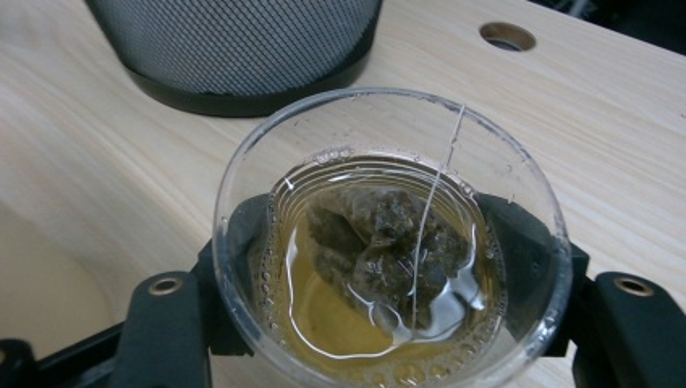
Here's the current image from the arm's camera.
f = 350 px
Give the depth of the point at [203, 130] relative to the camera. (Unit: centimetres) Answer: Approximately 21.6 centimetres.
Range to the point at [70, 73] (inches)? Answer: Around 9.5 inches.
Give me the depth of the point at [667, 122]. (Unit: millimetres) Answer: The depth is 251 millimetres.
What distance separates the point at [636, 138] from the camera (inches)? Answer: It's about 9.4 inches away.
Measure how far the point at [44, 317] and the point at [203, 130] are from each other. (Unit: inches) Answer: 4.8 inches or so.
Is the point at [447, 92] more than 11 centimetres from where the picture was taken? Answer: Yep
